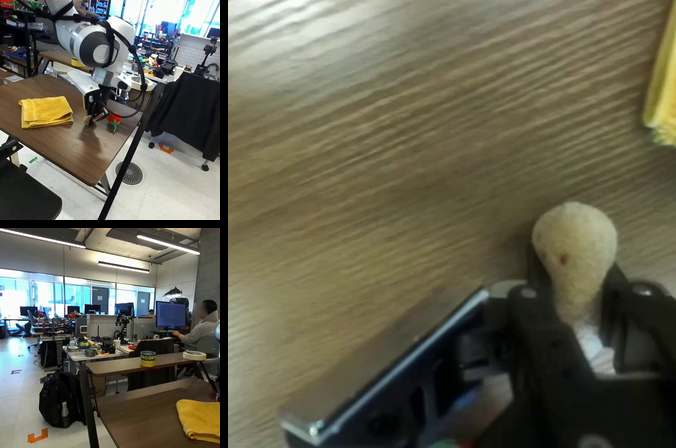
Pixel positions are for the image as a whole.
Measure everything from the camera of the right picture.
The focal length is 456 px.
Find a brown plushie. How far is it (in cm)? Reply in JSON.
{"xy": [575, 239], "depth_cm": 14.5}
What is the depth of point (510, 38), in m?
0.16
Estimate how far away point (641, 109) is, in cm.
17.1
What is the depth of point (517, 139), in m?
0.17
